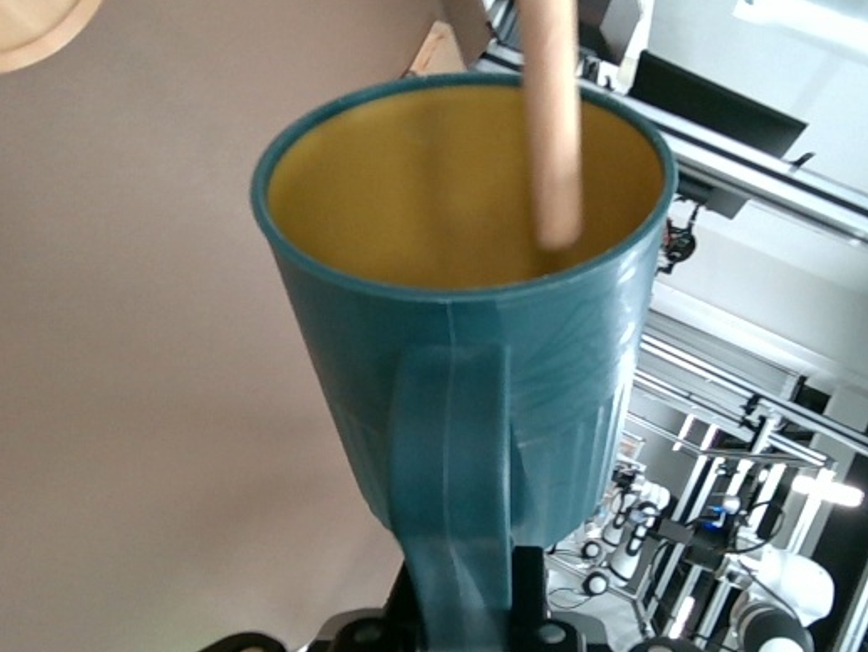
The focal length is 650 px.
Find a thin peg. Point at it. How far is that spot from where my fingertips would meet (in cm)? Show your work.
Where the fingertips would meet: pixel (474, 581), depth ≈ 16.4 cm
Thin peg: pixel (548, 76), depth ≈ 12.4 cm
Forward = object depth - fingertip depth = 12.4 - 16.4 = -4.0 cm
Right of the fingertips ≈ 1.7 cm
Down from the fingertips ≈ -11.1 cm
Straight-line distance = sqrt(forward^2 + right^2 + down^2) = sqrt((-4.0)^2 + 1.7^2 + (-11.1)^2) = 11.9 cm
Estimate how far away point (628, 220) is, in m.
0.142
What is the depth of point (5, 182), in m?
0.302
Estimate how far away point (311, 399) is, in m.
0.743
